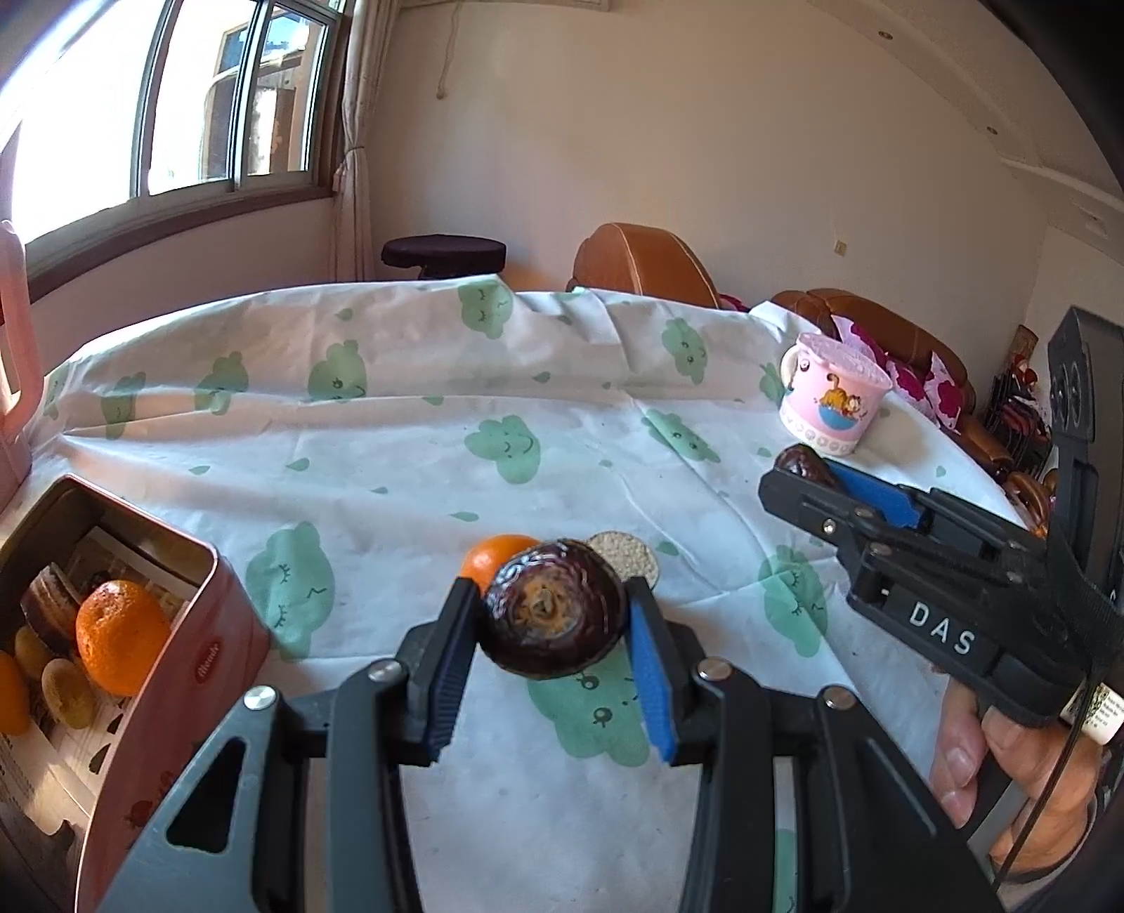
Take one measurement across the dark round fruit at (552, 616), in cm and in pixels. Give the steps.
True span ~ 3.5 cm
Edge pixels: (520, 553), (579, 670)
Span in pixels = sqrt((579 - 520)**2 + (670 - 553)**2) = 131 px
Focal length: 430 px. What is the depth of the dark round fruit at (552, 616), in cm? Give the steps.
Depth = focal length * true span / span in pixels = 430 * 3.5 / 131 = 11.5 cm
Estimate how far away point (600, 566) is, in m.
0.11
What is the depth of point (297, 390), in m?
0.26
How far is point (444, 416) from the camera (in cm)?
26.8
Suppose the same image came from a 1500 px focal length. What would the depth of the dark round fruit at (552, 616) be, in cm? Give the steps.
Depth = focal length * true span / span in pixels = 1500 * 3.5 / 131 = 40.1 cm
